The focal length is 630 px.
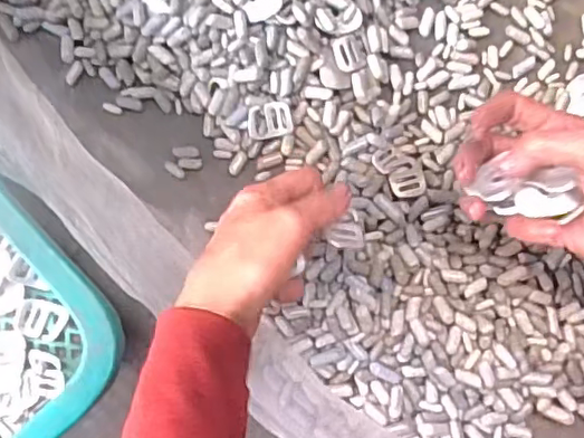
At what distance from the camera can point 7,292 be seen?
1.503ft

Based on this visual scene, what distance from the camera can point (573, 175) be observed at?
339mm

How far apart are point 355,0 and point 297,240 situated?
229 millimetres

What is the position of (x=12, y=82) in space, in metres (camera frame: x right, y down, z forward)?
(-0.172, -0.084, 0.400)

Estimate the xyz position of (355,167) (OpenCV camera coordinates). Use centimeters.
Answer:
(4.6, -3.8, 45.6)

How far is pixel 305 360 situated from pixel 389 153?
0.162 meters

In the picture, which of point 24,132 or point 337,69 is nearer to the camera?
point 24,132

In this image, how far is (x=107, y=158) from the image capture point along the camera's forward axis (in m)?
0.478

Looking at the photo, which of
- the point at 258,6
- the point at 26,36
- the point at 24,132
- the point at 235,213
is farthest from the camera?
the point at 26,36

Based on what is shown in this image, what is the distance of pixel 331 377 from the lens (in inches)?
17.58

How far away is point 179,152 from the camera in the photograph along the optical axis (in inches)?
18.73

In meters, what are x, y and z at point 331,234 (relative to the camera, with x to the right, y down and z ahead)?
(0.023, 0.009, 0.370)

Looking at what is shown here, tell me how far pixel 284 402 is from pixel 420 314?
0.114 m

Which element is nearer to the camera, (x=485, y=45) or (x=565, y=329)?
(x=565, y=329)

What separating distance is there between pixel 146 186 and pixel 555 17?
33.9cm

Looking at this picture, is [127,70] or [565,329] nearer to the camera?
[565,329]

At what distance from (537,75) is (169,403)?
1.199 ft

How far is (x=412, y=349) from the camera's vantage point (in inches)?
16.71

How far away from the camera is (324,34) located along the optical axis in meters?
0.461

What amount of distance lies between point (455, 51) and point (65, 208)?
11.93 inches

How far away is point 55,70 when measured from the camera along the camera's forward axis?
1.607 ft

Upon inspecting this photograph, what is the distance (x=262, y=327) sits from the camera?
451 mm

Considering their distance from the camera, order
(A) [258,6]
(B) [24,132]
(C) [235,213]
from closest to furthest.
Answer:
(C) [235,213] < (B) [24,132] < (A) [258,6]
